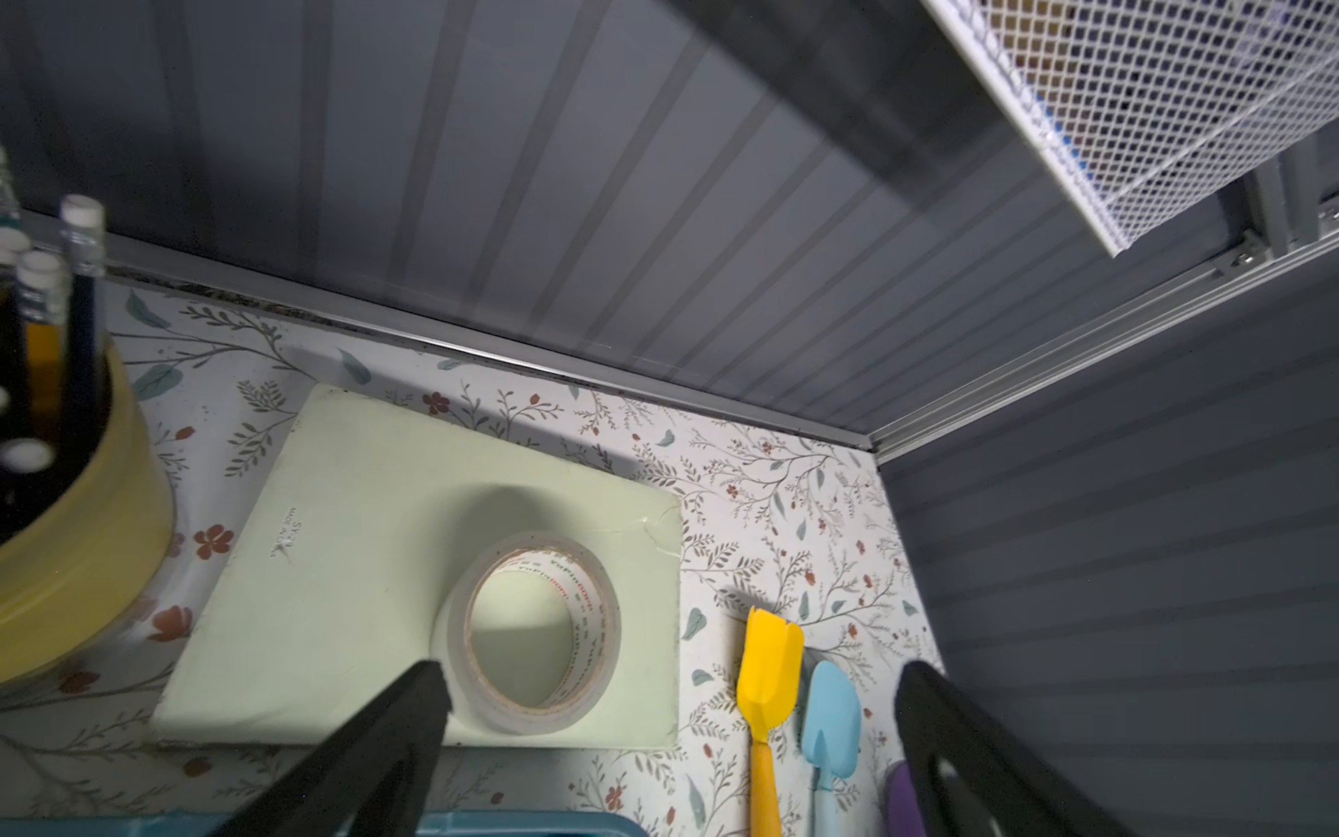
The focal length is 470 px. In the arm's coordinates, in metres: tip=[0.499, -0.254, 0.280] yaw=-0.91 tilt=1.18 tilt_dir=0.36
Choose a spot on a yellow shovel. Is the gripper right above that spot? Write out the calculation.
Yellow shovel: pixel (774, 640)
Going straight down, the gripper lands at: (402, 739)
Error right in the picture ≈ 0.286 m
Error up in the picture ≈ 0.078 m
Picture right, in the arm's axes = (cos(yaw), sin(yaw)) = (cos(-0.91), sin(-0.91)) = (0.614, -0.790)
Picture up, in the arm's axes = (-sin(yaw), cos(yaw)) = (0.790, 0.614)
Move = error right × picture right + error up × picture up = 0.286 × (0.614, -0.790) + 0.078 × (0.790, 0.614) = (0.237, -0.178) m
New position = tip + move = (0.499, -0.254) + (0.237, -0.178) = (0.736, -0.432) m
Length of the move = √(0.237² + (-0.178)²) = 0.296 m
Lined up (within 0.02 m)? 0.296 ≥ 0.02, so no
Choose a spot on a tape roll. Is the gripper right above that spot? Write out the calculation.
Tape roll: pixel (546, 556)
Going straight down, the gripper lands at: (402, 739)
Error right in the picture ≈ 0.040 m
Error up in the picture ≈ 0.087 m
Picture right, in the arm's axes = (cos(yaw), sin(yaw)) = (cos(-0.91), sin(-0.91)) = (0.614, -0.790)
Picture up, in the arm's axes = (-sin(yaw), cos(yaw)) = (0.790, 0.614)
Move = error right × picture right + error up × picture up = 0.040 × (0.614, -0.790) + 0.087 × (0.790, 0.614) = (0.093, 0.022) m
New position = tip + move = (0.499, -0.254) + (0.093, 0.022) = (0.592, -0.232) m
Length of the move = √(0.093² + 0.022²) = 0.096 m
Lined up (within 0.02 m)? 0.096 ≥ 0.02, so no
